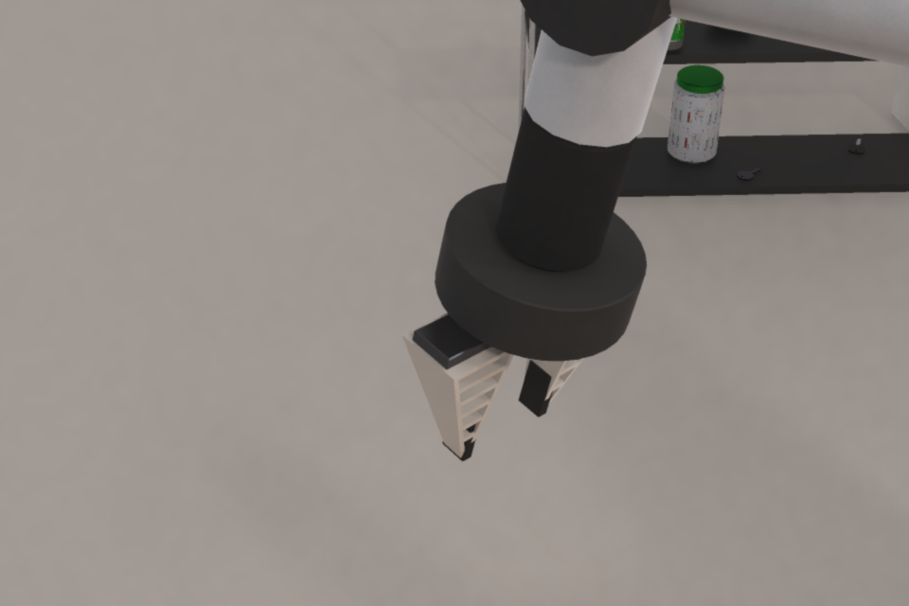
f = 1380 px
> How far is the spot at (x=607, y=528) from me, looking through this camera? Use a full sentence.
The distance from the camera to the spot at (x=607, y=528) comes out to 1.75 m.
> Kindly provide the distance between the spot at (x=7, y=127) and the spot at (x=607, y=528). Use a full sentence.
Between the spot at (x=7, y=127) and the spot at (x=607, y=528), the distance is 1.44 m.
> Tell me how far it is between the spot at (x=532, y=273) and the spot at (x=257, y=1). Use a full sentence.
The spot at (x=532, y=273) and the spot at (x=257, y=1) sit about 2.56 m from each other.
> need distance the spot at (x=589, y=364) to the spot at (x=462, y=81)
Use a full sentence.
The distance from the spot at (x=589, y=364) to the spot at (x=462, y=81) is 0.87 m.
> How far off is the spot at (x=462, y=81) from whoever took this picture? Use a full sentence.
From where the picture was taken, the spot at (x=462, y=81) is about 2.69 m away.
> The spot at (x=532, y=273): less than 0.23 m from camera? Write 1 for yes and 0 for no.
0
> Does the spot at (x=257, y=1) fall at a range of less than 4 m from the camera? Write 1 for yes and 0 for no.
1
